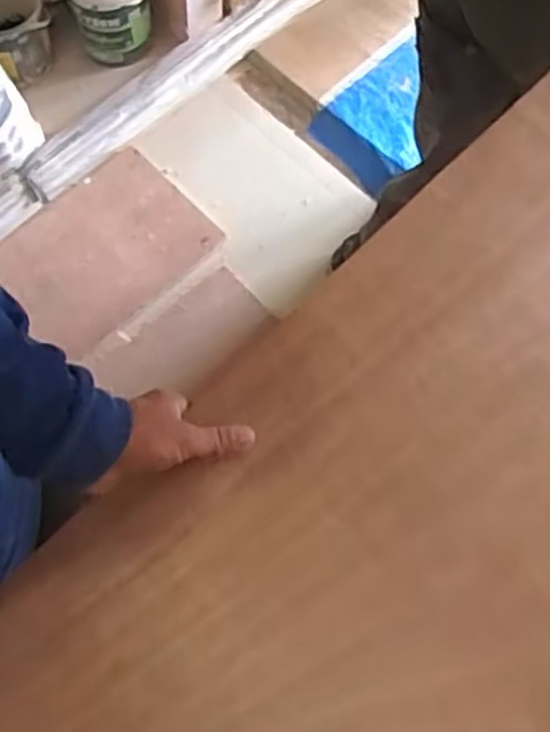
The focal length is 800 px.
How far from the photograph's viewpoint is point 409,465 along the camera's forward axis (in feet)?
2.039

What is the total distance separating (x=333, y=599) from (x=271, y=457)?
0.104m

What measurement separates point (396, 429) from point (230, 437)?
0.124 meters

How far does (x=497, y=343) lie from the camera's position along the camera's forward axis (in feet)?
2.156

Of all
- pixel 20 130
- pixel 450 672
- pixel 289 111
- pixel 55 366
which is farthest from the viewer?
pixel 289 111

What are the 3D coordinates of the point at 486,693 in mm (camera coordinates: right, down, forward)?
(131, 202, 573)

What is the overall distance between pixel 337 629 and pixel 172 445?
0.165 meters

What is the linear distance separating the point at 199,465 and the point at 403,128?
123.4 cm

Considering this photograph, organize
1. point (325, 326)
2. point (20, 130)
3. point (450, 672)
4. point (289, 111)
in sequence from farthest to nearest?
point (289, 111)
point (20, 130)
point (325, 326)
point (450, 672)

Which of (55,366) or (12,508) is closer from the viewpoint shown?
(55,366)

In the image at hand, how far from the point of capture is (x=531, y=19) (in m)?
0.761

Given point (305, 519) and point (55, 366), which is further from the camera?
point (305, 519)

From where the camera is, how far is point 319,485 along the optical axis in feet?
2.030

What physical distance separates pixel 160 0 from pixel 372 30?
48.7 centimetres

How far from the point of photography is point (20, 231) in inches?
59.37

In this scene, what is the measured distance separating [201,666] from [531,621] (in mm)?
221

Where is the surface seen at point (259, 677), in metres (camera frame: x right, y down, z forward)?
(-0.013, 0.203, 0.586)

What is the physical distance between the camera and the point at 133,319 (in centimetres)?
152.9

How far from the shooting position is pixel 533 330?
660 millimetres

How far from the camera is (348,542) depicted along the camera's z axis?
608mm

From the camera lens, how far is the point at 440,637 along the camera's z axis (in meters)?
0.585

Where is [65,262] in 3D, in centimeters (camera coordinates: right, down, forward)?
(-40.1, -19.8, 149.0)

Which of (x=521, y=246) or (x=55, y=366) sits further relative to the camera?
(x=521, y=246)
